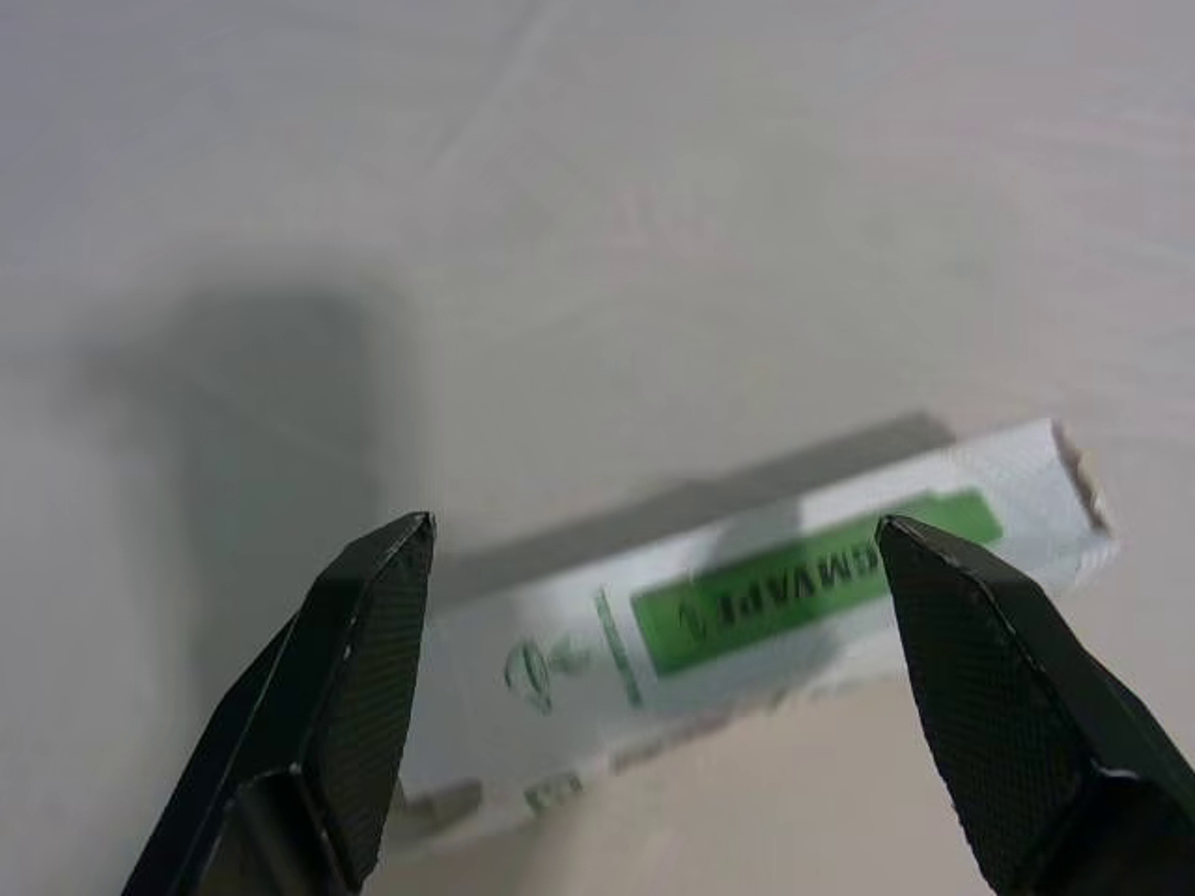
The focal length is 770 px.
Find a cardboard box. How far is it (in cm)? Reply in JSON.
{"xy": [570, 676], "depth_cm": 12.7}
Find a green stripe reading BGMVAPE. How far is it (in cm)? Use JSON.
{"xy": [695, 620], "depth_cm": 13.1}
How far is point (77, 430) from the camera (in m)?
0.167
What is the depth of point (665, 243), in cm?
19.6
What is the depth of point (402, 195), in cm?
19.6
